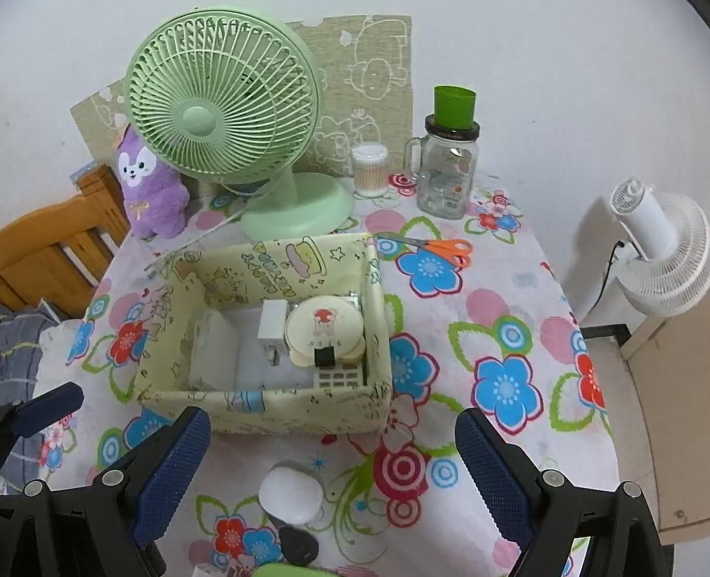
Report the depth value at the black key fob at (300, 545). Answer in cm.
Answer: 19.6 cm
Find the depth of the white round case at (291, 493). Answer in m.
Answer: 0.216 m
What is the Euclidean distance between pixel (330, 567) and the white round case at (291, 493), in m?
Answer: 0.075 m
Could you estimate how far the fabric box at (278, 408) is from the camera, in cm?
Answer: 19.4 cm
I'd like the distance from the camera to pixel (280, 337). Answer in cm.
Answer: 28.6 cm
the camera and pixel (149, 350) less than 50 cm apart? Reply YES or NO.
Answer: YES
